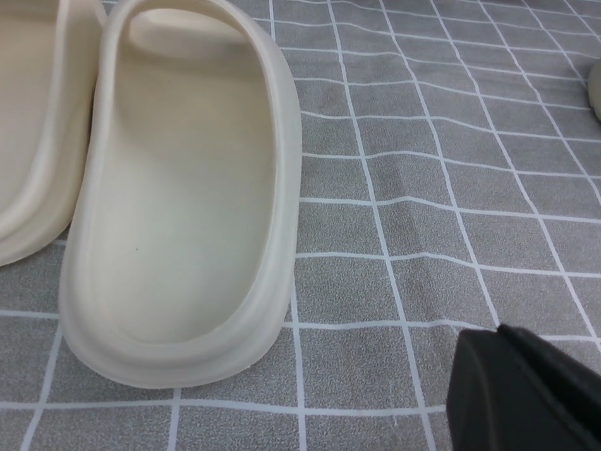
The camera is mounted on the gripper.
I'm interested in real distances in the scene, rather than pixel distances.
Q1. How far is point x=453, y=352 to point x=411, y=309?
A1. 2.5 centimetres

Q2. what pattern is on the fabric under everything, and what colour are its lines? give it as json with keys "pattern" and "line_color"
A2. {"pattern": "grid", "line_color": "white"}

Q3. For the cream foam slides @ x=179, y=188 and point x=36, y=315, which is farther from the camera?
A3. The cream foam slides @ x=179, y=188

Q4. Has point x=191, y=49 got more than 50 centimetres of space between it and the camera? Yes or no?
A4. No

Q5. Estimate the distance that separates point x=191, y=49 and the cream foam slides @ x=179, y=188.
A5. 9.9 centimetres

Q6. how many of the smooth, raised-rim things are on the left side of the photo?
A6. two of them

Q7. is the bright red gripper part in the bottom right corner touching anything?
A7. it's black, not red, and it's not touching any object

